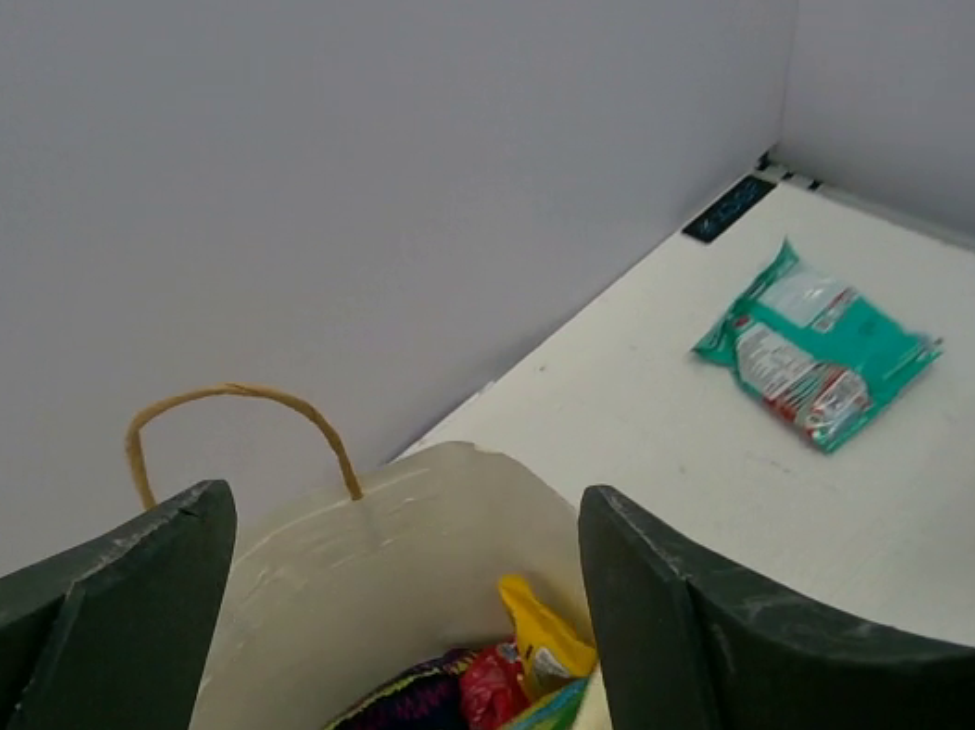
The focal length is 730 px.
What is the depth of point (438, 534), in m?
0.358
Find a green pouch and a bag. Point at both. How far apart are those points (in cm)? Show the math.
Green pouch: pixel (807, 347), depth ≈ 57.3 cm
Bag: pixel (354, 586), depth ≈ 36.6 cm
Offset in the image plane ≈ 36.5 cm
Depth offset = 57.3 - 36.6 = 20.7 cm
Distance = sqrt(offset in the image plane^2 + depth offset^2) = sqrt(36.5^2 + 20.7^2) = 42.0 cm
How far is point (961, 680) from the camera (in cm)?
4.3
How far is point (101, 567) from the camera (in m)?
0.096
